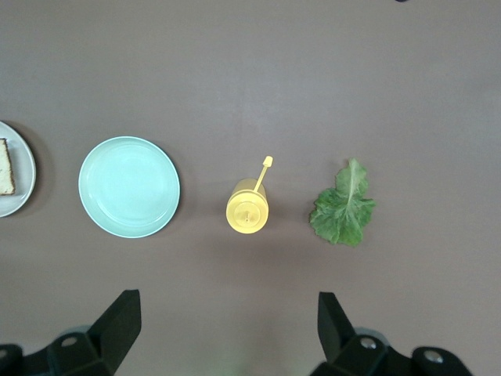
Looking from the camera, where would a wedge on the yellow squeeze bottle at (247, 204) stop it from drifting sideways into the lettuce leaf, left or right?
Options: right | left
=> right
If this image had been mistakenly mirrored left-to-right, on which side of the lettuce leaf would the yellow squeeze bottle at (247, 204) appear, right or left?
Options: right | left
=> right
